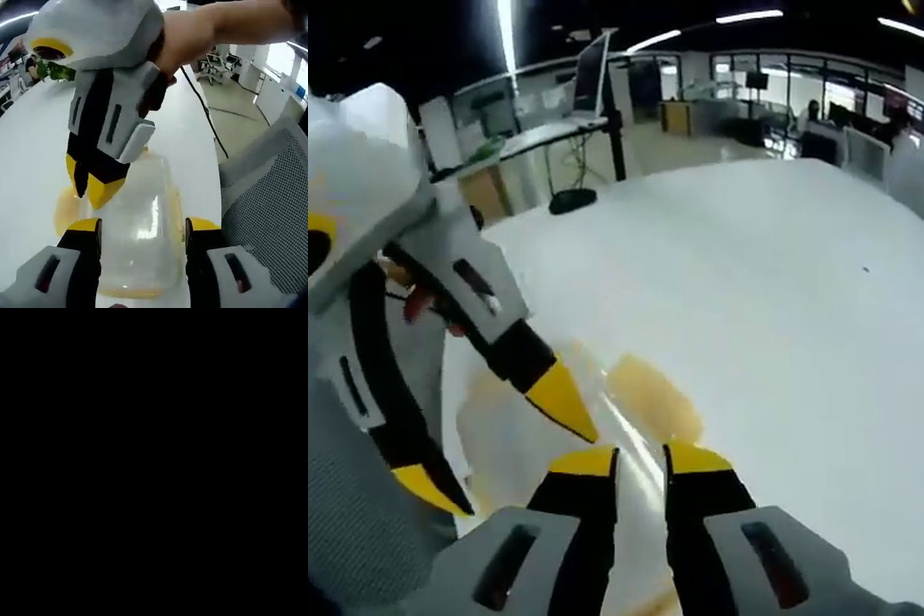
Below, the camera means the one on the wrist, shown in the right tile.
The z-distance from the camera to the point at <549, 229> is 0.476 m.
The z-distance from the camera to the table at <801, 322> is 0.247 m.
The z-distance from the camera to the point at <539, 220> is 0.515 m.
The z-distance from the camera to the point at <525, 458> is 0.199 m.
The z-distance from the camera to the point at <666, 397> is 0.220 m.
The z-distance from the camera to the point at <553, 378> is 0.117 m.
